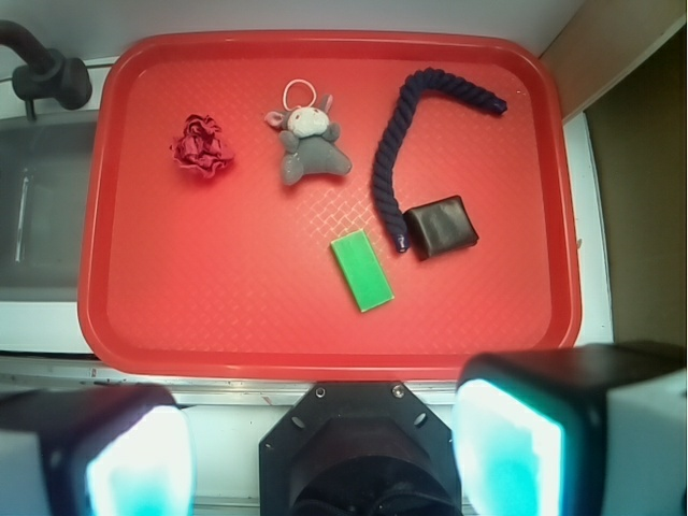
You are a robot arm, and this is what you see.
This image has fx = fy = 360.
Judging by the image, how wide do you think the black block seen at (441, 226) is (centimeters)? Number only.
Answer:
4.8
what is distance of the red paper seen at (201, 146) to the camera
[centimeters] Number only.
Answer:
27.4
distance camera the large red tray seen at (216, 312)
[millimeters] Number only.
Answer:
294
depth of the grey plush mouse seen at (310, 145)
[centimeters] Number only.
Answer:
27.8
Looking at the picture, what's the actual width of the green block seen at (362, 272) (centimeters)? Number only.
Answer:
3.0
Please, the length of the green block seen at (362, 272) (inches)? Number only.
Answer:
2.4
